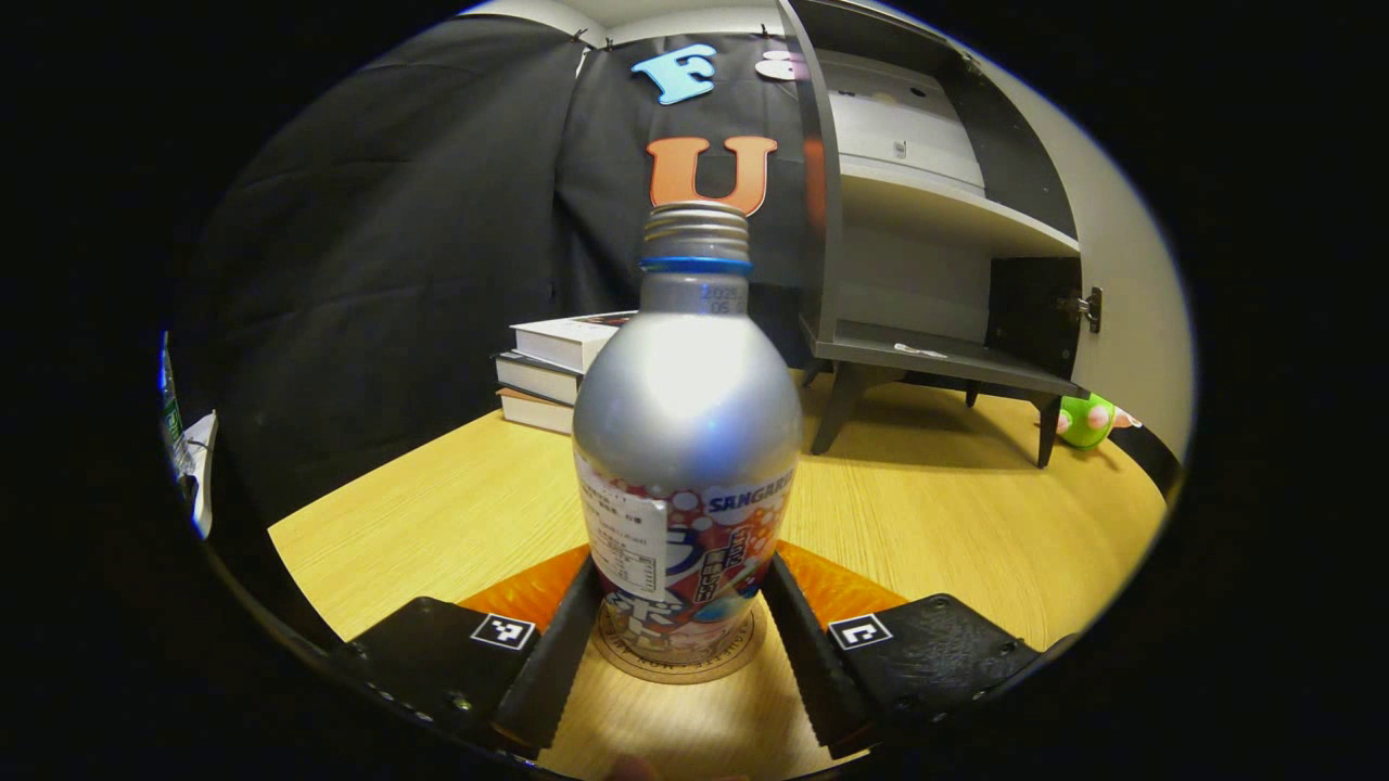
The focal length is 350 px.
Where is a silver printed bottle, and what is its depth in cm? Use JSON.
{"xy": [687, 408], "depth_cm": 7.3}
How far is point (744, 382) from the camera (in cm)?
7.8
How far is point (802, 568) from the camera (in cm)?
10.5
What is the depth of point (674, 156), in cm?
63.7
